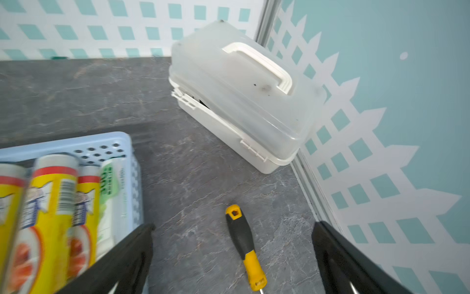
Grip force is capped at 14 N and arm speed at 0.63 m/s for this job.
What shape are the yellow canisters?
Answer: Cylindrical, like tubes
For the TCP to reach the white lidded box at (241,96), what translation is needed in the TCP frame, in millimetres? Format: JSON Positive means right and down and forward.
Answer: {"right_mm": 13, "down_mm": -35, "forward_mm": 186}
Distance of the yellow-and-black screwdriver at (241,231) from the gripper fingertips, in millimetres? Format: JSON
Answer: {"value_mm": 170}
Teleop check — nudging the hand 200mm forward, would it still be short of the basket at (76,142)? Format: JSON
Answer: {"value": false}
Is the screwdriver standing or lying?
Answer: Lying
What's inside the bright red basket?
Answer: The basket is pale bluish white, not red, and it holds yellow canisters and other packaging.
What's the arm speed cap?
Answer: 0.63 m/s
